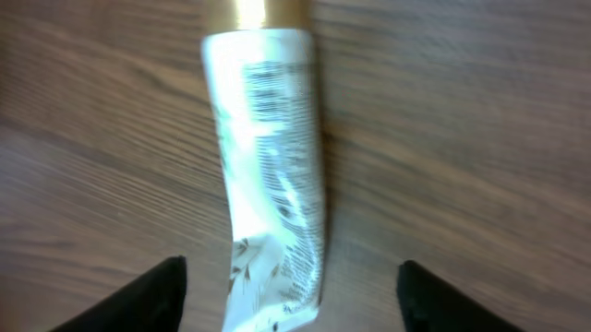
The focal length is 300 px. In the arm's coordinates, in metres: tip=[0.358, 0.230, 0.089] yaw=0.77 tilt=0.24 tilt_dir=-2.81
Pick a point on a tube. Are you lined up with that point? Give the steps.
Tube: pixel (257, 49)
Where the gripper would land: (321, 189)
Gap right in the picture: about -0.028 m
Gap up in the picture: about 0.069 m
Picture right, in the arm's axes = (cos(yaw), sin(yaw)) = (cos(0.77), sin(0.77)) = (0.718, 0.696)
Picture up, in the arm's axes = (-sin(yaw), cos(yaw)) = (-0.696, 0.718)
Move = gap right * picture right + gap up * picture up = -0.028 * (0.718, 0.696) + 0.069 * (-0.696, 0.718) = (-0.068, 0.030) m
Target = tip + move = (0.358, 0.230) + (-0.068, 0.030) = (0.290, 0.260) m
Distance to move = sqrt((-0.068)^2 + 0.030^2) = 0.074 m
Lined up (within 0.02 m)? 0.074 >= 0.02, so no
